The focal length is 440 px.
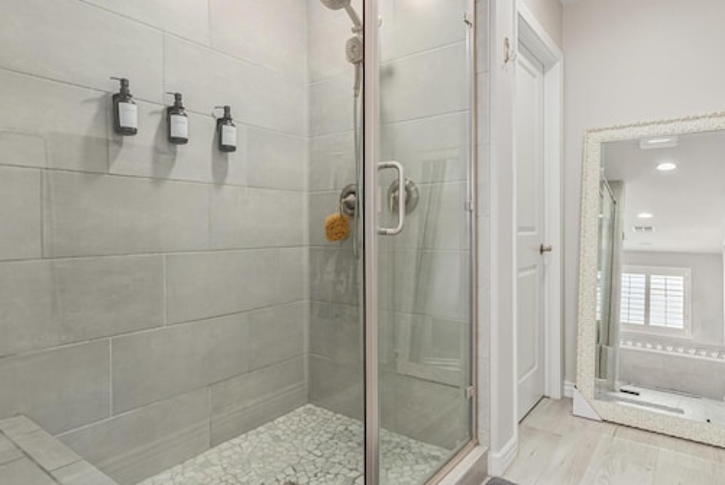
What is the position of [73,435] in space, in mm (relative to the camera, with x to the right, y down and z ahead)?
(-731, 487, 1178)

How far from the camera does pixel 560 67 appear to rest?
271 centimetres

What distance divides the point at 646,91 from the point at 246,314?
8.36 ft

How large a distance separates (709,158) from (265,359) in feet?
8.15

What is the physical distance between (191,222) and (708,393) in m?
2.64

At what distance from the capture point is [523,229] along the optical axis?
2.46m

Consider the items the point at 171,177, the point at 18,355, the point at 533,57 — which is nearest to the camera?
the point at 18,355

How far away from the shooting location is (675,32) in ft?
7.77

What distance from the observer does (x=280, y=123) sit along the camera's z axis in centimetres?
145

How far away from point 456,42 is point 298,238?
111 centimetres

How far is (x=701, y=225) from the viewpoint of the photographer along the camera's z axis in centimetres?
229

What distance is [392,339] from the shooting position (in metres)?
1.58

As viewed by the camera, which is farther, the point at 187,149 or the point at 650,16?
the point at 650,16

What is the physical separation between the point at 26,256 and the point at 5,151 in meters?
0.26

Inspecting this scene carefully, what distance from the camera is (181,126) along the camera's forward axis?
53.2 inches

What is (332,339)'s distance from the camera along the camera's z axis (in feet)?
4.81

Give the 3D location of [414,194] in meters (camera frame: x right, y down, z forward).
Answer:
(0.20, -0.18, 1.64)

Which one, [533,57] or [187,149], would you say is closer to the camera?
[187,149]

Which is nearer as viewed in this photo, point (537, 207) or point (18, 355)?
point (18, 355)

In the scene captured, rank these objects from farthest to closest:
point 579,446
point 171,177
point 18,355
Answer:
point 579,446, point 171,177, point 18,355

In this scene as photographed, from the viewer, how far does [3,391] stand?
1121mm

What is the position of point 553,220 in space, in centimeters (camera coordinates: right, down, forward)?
(124, -14, 275)

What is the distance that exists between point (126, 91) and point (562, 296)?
260cm
